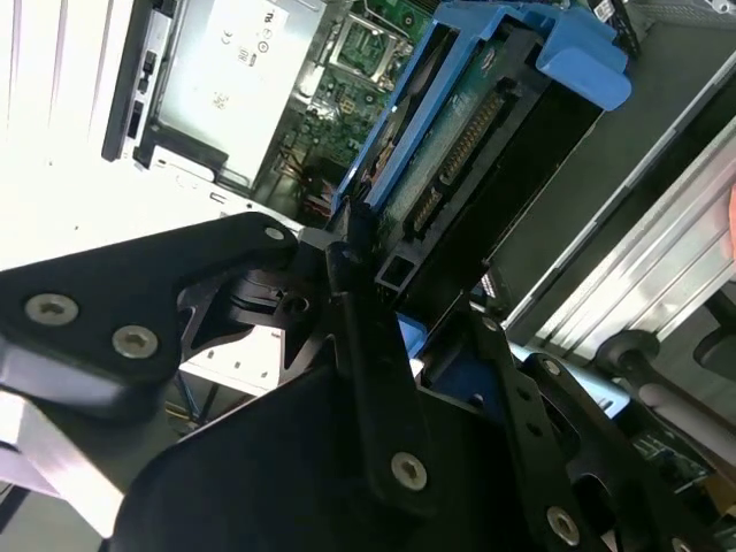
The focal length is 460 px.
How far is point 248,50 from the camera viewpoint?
289 mm

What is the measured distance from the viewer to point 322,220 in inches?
13.69

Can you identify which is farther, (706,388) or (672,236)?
(706,388)

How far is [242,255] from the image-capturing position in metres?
0.096

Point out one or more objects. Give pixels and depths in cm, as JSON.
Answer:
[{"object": "disk", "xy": [473, 139], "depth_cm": 10.6}]

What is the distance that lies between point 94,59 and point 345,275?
1.563 feet

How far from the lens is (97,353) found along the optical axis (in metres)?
0.063

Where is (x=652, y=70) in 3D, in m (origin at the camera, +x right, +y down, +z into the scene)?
(0.228, -0.162, 0.359)

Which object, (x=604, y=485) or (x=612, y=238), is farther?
(x=612, y=238)

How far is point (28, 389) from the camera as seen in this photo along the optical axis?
2.47 inches

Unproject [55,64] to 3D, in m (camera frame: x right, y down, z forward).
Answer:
(-0.307, -0.207, 0.447)

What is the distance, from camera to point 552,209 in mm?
409

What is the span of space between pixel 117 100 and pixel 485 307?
312mm

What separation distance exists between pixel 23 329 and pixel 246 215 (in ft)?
0.184

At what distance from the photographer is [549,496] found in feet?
0.238

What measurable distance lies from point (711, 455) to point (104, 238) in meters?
0.771

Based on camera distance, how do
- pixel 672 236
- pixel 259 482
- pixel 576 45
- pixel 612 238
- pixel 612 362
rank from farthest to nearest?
pixel 612 362 > pixel 672 236 > pixel 612 238 > pixel 576 45 > pixel 259 482

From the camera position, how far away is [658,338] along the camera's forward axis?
0.604 m
